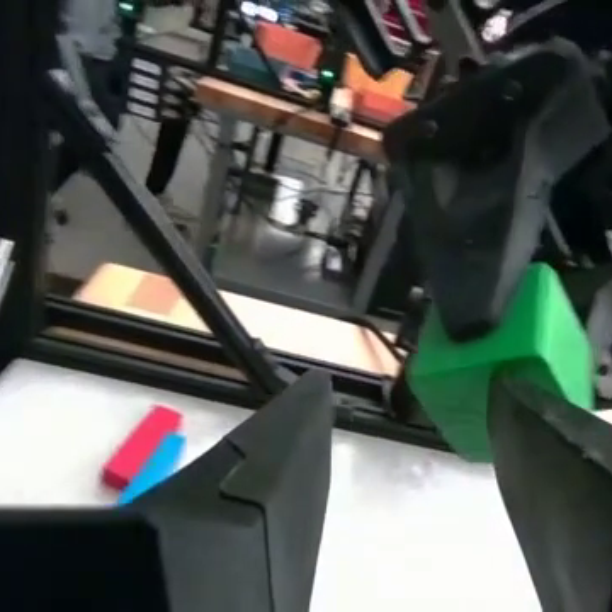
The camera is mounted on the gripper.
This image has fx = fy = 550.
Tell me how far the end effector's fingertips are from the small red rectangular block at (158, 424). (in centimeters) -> 35.9 centimeters
